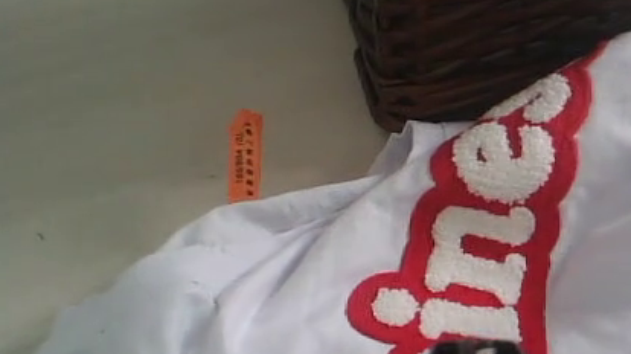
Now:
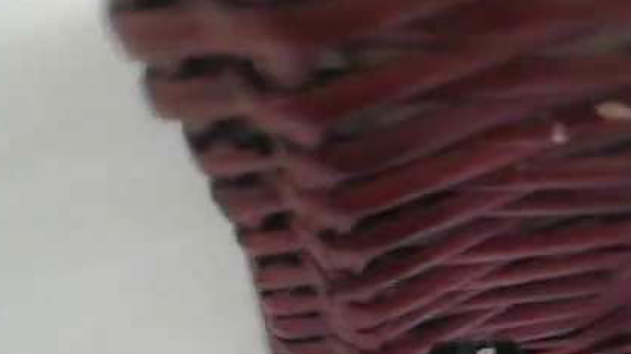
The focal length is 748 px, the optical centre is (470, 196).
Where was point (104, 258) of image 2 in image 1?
[280, 78]
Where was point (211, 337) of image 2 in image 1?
[339, 109]
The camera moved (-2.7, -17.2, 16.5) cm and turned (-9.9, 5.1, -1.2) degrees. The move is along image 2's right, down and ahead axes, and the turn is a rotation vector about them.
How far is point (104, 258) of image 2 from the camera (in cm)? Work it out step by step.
Same point in image 1: (280, 78)
Lens distortion: small
Without the rotation = (280, 78) rotated by (9.9, -5.1, 1.2) degrees = (201, -70)
Parallax in y = -70 - 258 = -328 px
Pixels from centre = -70 - 196 = -266 px
Depth = (focal length * move down - pixels from centre * move ahead) / parallax = (748 * (-17.2) - (-266) * 16.5) / (-328) = (-12865.6 - (-4389)) / (-328) = -8476.6 / (-328) = 25.8 cm
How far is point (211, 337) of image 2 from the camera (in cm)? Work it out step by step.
Same point in image 1: (339, 109)
Lens distortion: small
Without the rotation = (339, 109) rotated by (9.9, -5.1, 1.2) degrees = (266, -33)
Parallax in y = -33 - 337 = -370 px
Pixels from centre = -33 - 196 = -229 px
Depth = (focal length * move down - pixels from centre * move ahead) / parallax = (748 * (-17.2) - (-229) * 16.5) / (-370) = (-12865.6 - (-3778.5)) / (-370) = -9087.1 / (-370) = 24.6 cm
